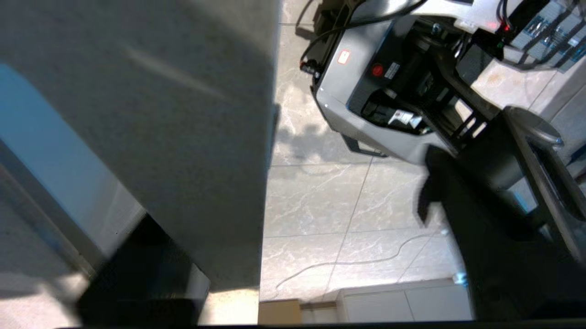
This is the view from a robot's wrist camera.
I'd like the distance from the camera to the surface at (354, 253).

1.911 m.

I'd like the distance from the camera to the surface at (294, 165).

1.261 m.

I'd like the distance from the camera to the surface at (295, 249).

1.823 m.

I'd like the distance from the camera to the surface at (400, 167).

1.325 m.

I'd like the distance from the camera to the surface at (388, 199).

1.503 m.

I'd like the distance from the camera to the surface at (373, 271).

2.133 m.

